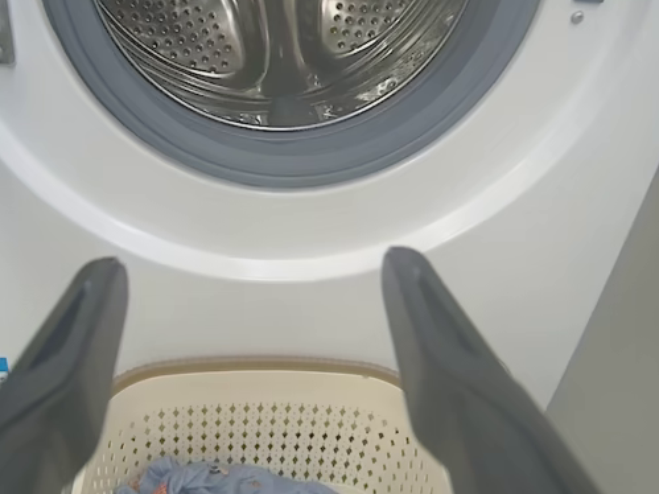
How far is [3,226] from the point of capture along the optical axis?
0.44 metres

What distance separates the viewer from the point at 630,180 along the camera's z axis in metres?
0.51

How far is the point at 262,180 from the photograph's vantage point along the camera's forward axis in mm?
481

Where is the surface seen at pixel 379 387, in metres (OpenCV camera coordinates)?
(0.040, 0.115, 0.567)

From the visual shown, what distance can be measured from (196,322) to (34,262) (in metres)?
0.13

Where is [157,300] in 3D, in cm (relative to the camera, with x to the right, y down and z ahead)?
(-13.4, 4.2, 50.9)

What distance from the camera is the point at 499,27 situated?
0.44 meters

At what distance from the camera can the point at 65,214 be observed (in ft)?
1.46

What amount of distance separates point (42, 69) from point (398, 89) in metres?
0.24

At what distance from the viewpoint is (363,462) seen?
601 millimetres

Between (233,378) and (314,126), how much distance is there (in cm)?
22.3

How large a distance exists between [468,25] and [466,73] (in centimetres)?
3.3

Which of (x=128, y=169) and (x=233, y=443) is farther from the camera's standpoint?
(x=233, y=443)

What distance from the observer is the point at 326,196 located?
49.9cm

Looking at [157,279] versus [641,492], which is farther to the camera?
[641,492]

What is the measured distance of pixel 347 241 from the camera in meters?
0.52

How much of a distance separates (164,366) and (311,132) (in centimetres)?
22.5

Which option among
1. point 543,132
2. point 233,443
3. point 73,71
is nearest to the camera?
point 73,71

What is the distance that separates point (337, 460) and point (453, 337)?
1.763ft

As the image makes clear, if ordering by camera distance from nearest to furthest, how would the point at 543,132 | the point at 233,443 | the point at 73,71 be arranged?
the point at 73,71 → the point at 543,132 → the point at 233,443

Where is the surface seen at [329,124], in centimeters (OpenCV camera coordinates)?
(0.0, -8.9, 47.6)

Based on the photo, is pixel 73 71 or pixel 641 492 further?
pixel 641 492

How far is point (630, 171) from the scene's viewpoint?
1.668 feet
